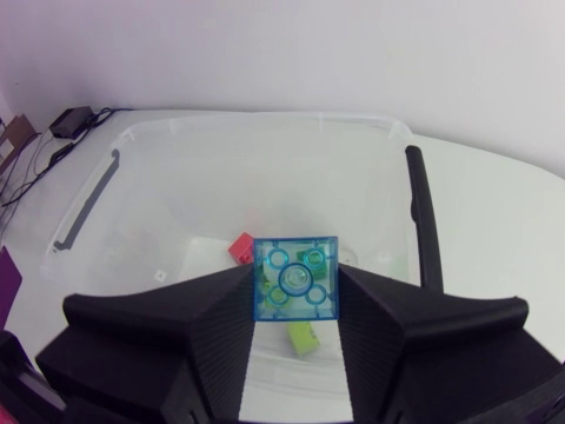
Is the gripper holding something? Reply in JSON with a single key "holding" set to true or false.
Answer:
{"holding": true}
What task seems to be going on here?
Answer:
The gripper seems to be picking toy blocks out of a bin or putting them into it.
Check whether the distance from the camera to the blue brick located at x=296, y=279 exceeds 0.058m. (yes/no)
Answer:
yes
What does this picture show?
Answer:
A black two-fingered gripper holds a translucent blue block above a clear plastic bin with a few small colored blocks in it, on a white surface.
